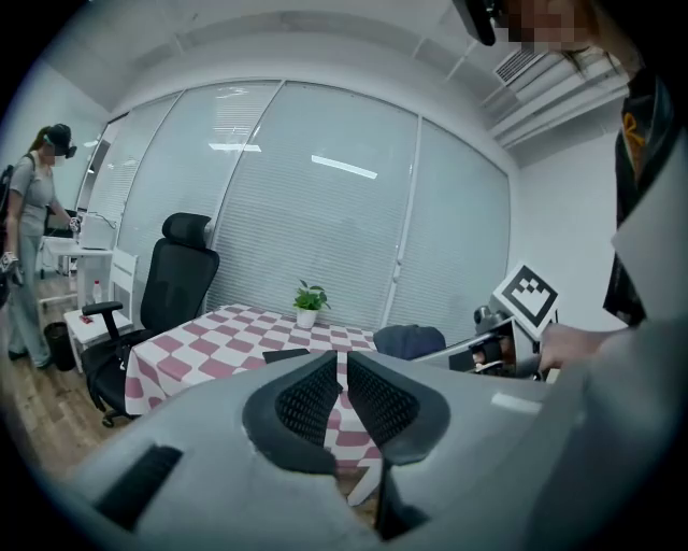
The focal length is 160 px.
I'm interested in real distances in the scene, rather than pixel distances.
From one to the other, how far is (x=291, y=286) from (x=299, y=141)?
910 mm

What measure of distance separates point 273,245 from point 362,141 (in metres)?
0.89

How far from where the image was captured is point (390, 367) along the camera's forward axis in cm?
7.9

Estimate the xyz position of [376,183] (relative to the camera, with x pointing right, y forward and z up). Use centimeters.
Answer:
(20.3, 91.6, 55.6)

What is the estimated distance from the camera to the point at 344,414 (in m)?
0.29

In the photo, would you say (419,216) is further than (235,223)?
Yes

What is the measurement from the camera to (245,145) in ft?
2.58

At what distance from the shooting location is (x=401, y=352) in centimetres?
17.9

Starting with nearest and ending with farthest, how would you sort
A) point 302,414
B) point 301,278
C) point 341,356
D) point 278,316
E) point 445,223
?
1. point 302,414
2. point 341,356
3. point 278,316
4. point 301,278
5. point 445,223

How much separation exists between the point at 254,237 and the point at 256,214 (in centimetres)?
13.2

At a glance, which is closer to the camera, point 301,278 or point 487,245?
point 301,278

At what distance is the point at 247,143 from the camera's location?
791 mm

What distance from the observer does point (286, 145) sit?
2.732ft

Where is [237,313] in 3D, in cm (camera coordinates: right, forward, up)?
(-50.0, 67.0, -18.9)

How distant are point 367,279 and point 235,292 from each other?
76.3cm

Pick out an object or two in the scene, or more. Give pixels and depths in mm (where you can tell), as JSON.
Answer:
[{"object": "person", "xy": [29, 241]}, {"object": "notebook", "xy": [284, 354], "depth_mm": 460}]

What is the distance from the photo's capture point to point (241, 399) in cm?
4.8

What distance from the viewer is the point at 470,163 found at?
40.34 inches
